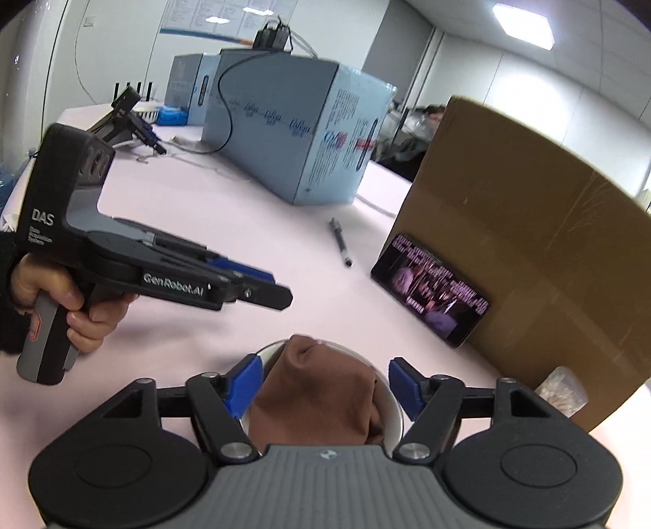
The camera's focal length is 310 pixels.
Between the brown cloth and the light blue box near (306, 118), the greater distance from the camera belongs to the light blue box.
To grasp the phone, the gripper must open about 7.7 centimeters.
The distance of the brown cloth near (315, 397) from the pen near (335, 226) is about 37.2 centimeters.
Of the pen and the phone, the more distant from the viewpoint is the pen.
